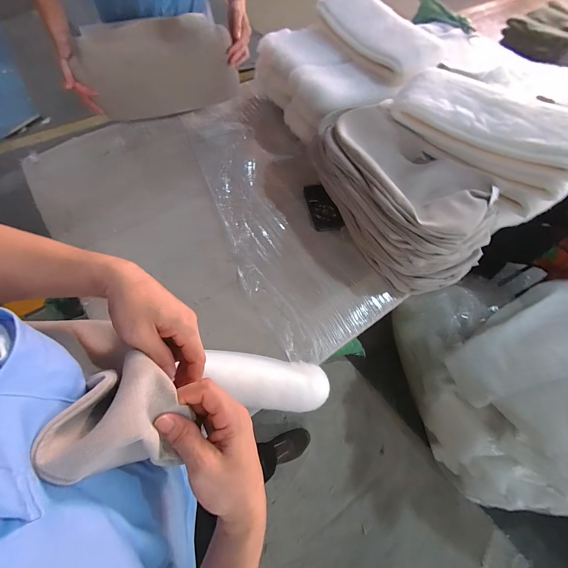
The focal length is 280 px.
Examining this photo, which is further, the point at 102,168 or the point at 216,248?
the point at 102,168

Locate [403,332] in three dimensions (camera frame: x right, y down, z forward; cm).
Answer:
(49.7, 20.1, 116.3)

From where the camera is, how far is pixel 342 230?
79.2 cm

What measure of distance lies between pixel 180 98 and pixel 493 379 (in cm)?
133.0

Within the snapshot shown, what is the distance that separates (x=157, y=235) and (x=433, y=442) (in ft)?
4.029

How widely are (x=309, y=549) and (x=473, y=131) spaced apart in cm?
145.6

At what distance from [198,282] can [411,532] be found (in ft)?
3.963

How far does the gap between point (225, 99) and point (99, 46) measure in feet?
1.161

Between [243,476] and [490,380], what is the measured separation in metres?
0.887

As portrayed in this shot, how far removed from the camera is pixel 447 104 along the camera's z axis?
0.716m

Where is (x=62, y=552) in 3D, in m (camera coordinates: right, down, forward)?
(-0.140, 0.170, 0.180)

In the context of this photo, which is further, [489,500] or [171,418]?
[489,500]

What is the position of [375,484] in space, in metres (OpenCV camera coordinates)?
(0.368, 0.807, 1.114)

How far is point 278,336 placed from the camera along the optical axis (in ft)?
2.101

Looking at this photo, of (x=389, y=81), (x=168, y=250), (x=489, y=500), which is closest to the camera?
(x=168, y=250)

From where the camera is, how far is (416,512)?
1.059 meters

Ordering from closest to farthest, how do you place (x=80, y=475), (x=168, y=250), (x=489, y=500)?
(x=80, y=475)
(x=168, y=250)
(x=489, y=500)

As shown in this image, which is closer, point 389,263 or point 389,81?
point 389,263

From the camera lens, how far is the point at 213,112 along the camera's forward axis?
1.027 m

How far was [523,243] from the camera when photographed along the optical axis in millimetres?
1159

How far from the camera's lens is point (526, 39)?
1.687 meters

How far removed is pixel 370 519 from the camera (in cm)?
106.8

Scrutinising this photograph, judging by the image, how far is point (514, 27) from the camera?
1705 millimetres
